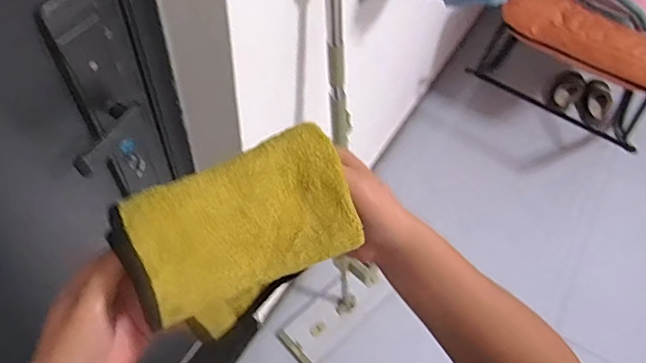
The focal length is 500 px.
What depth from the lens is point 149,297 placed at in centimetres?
29.7

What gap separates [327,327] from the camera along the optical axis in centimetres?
157.6

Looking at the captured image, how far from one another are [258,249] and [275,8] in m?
0.509

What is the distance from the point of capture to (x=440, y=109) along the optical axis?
2.110 meters

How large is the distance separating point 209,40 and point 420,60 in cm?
134.8

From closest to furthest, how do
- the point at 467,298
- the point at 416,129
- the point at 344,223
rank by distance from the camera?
the point at 344,223 < the point at 467,298 < the point at 416,129

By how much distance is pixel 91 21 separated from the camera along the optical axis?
59.4cm

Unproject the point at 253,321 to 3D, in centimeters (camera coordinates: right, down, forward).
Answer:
(-21.7, 43.7, 155.8)

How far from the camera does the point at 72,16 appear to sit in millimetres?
568

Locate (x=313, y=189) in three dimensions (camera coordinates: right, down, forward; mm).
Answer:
(-7, 5, 330)

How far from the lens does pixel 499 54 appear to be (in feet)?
7.103

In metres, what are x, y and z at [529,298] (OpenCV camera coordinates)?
(1.000, 0.568, 2.426)

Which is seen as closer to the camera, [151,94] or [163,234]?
[163,234]

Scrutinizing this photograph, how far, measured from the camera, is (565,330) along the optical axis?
2.305 meters

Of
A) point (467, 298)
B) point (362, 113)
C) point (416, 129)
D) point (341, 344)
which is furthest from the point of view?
point (416, 129)

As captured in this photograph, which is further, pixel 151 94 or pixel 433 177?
pixel 433 177

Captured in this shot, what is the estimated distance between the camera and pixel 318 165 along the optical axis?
33.3 cm

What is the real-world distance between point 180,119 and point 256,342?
89.6 centimetres

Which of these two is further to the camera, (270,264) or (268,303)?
(268,303)

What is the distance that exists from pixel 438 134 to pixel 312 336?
106.4 cm

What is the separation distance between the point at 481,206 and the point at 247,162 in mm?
2151

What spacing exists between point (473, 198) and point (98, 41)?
1.954 m

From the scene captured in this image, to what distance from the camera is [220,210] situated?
31.5 cm
